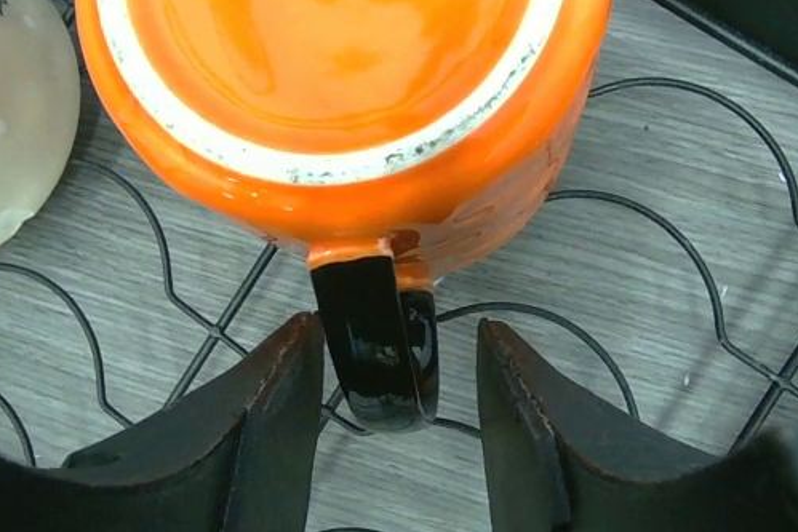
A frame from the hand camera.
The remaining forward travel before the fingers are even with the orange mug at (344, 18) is 7 millimetres.
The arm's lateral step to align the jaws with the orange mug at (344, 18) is 7 millimetres left.
